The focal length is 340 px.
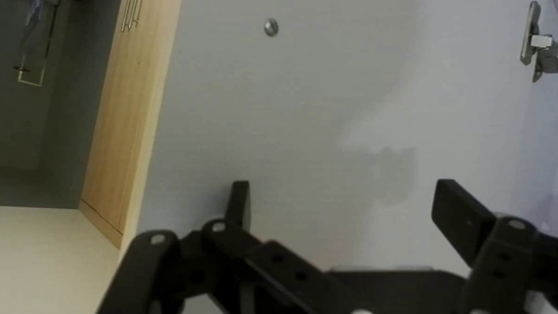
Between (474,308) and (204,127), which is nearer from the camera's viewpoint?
(474,308)

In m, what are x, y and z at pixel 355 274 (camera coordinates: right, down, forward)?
(0.021, 0.033, 0.094)

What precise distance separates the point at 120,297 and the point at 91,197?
4.347 feet

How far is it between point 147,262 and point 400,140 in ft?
0.608

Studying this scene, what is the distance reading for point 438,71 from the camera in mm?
255

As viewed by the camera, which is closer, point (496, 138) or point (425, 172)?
point (425, 172)

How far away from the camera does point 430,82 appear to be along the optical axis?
9.82 inches

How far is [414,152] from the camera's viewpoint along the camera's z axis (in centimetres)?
24.5

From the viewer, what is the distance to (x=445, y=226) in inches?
5.88

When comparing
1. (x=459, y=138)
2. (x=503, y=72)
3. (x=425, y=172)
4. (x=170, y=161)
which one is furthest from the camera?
(x=503, y=72)

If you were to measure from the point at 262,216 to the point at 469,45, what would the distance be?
24.0 cm

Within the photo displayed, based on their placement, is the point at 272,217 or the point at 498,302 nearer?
the point at 498,302

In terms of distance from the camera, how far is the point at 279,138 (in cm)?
16.5

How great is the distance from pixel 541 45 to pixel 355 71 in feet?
0.997

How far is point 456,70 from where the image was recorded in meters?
0.274

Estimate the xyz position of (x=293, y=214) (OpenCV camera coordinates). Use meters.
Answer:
(0.008, 0.030, 0.176)

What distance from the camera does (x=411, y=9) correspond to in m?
0.222

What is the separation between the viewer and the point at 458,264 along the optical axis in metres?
0.318

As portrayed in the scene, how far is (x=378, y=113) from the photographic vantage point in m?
0.212

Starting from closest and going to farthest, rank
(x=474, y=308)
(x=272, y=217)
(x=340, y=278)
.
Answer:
(x=474, y=308), (x=340, y=278), (x=272, y=217)

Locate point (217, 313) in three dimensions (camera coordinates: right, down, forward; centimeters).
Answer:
(-2.7, 6.7, 14.6)

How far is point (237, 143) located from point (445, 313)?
0.102 meters

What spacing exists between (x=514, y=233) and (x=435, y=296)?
0.046m
